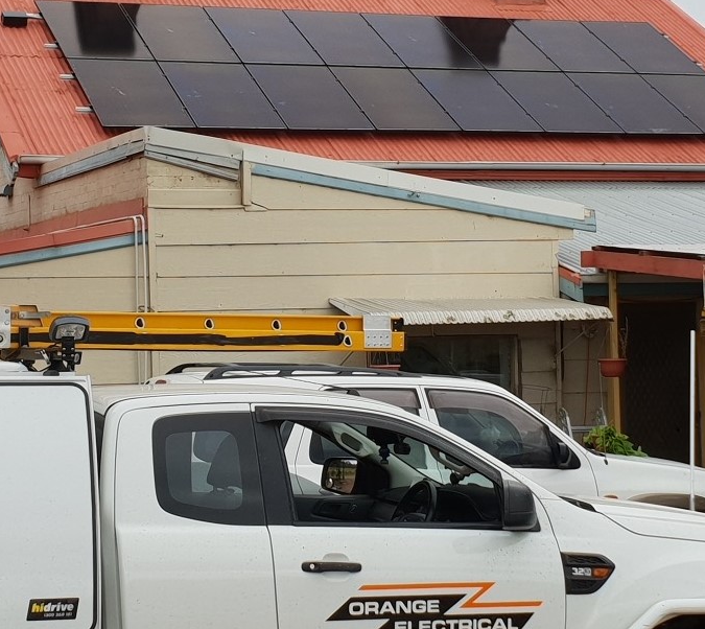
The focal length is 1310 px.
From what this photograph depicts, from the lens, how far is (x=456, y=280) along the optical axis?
12.1m

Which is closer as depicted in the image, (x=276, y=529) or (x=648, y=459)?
(x=276, y=529)

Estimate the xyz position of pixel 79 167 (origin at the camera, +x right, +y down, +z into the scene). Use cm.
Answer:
(-265, -142, 1270)

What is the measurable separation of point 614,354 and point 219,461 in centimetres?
699

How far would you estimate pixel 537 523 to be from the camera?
564cm

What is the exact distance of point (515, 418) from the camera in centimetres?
883

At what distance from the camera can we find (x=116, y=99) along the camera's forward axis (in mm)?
14889

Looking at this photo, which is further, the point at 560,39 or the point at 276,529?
the point at 560,39

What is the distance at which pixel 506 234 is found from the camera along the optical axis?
12.2 metres

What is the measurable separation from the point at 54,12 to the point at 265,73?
123 inches

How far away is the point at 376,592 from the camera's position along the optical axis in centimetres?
539

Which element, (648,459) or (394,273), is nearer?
(648,459)

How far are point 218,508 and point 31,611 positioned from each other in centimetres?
86

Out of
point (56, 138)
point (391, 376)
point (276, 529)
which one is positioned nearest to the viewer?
point (276, 529)

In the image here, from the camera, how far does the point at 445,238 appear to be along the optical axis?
12009 millimetres

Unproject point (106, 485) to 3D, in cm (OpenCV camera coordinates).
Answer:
(-98, 68, 521)

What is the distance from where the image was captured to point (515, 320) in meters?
11.3

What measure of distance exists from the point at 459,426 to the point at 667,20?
1354 cm

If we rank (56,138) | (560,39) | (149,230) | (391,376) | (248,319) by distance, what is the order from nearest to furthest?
(248,319), (391,376), (149,230), (56,138), (560,39)

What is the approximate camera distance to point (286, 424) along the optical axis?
21.4ft

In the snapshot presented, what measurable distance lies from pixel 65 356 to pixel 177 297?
5.68 m

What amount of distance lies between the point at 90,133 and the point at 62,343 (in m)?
9.55

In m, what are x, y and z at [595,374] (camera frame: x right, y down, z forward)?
(2.34, 0.58, 12.55)
